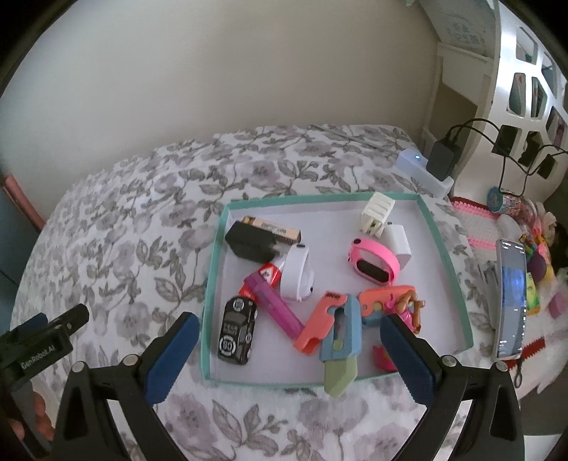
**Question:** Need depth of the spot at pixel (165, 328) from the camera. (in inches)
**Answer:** Looks like 9.4 inches.

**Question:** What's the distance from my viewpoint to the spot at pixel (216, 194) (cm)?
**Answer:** Roughly 35.8 centimetres.

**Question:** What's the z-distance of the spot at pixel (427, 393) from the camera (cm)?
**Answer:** 5.5 centimetres or so.

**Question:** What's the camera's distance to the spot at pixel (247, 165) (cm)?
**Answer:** Roughly 37.6 centimetres from the viewpoint.

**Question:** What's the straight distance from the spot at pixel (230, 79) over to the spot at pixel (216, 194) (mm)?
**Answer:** Roughly 338 millimetres in a straight line.

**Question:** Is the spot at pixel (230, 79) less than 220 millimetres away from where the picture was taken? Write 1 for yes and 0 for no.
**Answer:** 0

